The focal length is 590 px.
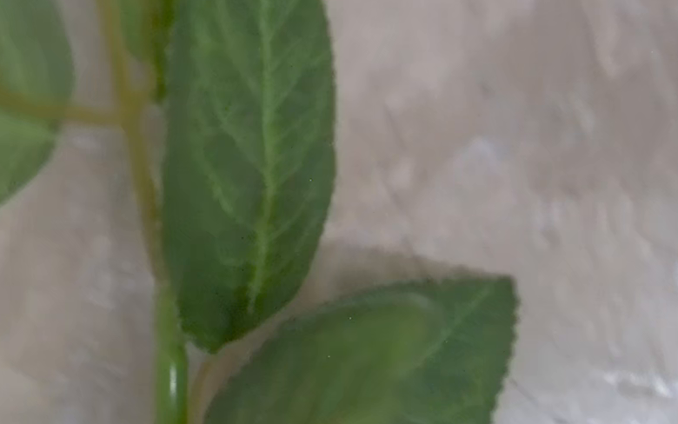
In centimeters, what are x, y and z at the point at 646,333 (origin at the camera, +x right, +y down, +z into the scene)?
(4.5, 1.9, 10.7)

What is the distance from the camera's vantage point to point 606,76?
10.7 centimetres

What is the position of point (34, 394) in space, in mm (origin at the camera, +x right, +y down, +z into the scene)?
(-57, 32, 98)

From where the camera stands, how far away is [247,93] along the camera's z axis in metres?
0.079

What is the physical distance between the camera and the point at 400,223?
0.104m

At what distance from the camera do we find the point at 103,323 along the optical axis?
99mm

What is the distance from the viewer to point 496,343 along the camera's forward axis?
9.8 centimetres

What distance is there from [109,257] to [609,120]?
0.269ft

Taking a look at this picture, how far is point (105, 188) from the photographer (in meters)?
0.099

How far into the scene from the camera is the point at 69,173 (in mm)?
99

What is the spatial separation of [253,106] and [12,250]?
55mm

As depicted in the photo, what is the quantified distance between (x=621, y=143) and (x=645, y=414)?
1.57 inches

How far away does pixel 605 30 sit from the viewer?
0.107 m

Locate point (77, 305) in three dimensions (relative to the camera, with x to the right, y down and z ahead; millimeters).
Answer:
(-47, 16, 99)

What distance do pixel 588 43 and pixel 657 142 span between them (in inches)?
0.68

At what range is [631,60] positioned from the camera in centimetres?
10.7
